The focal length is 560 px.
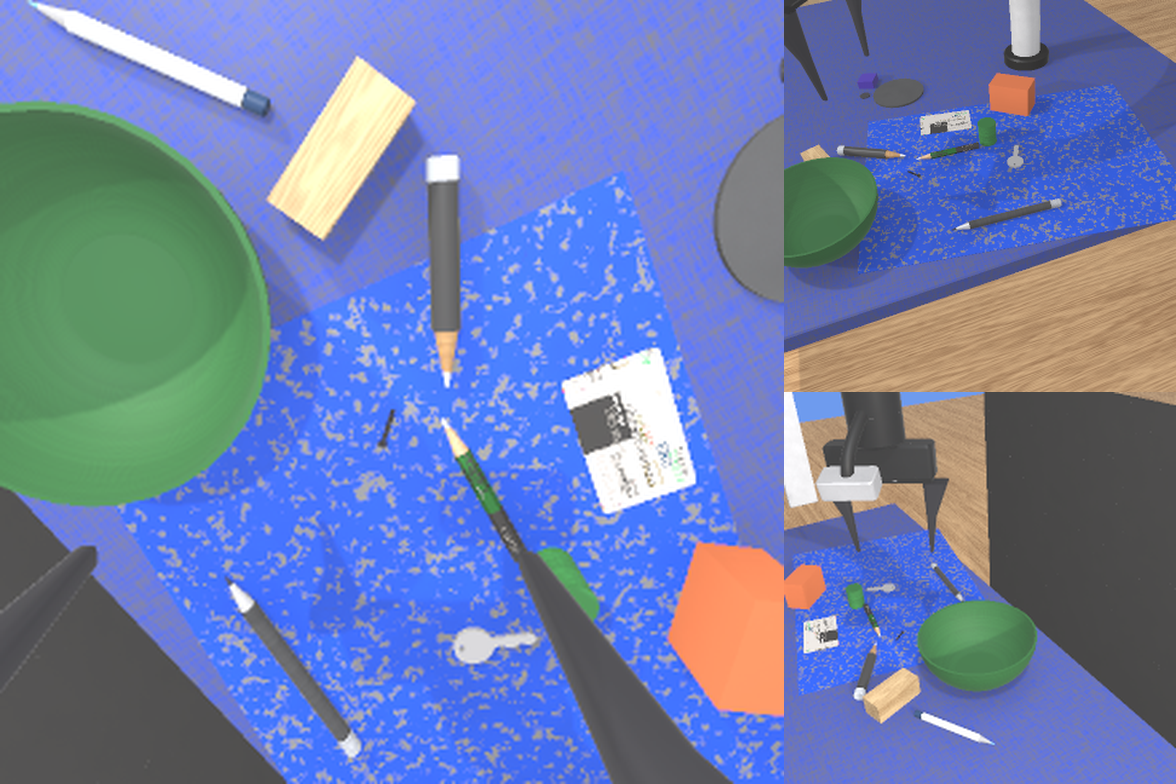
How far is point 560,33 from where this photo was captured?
253 millimetres

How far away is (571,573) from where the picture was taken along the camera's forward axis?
0.315 metres

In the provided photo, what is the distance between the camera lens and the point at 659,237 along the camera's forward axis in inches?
11.24

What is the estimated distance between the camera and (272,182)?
0.873ft

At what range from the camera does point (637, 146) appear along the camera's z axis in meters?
0.271

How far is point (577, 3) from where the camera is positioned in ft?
0.820

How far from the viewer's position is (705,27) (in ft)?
0.841

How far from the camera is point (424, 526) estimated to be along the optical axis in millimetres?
330

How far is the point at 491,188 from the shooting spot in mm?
273
